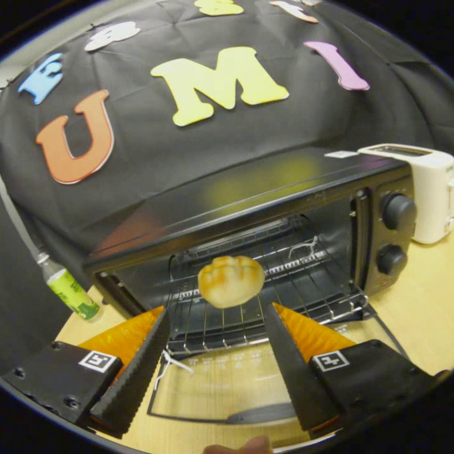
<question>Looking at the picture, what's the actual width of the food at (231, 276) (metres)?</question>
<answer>My estimate is 0.072 m.</answer>
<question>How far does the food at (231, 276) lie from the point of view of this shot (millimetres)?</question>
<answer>206 mm from the camera.</answer>
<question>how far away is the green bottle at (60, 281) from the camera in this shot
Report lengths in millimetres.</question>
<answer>Looks like 319 mm.</answer>
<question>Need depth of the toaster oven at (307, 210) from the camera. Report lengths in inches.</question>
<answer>About 5.3 in from the camera.</answer>
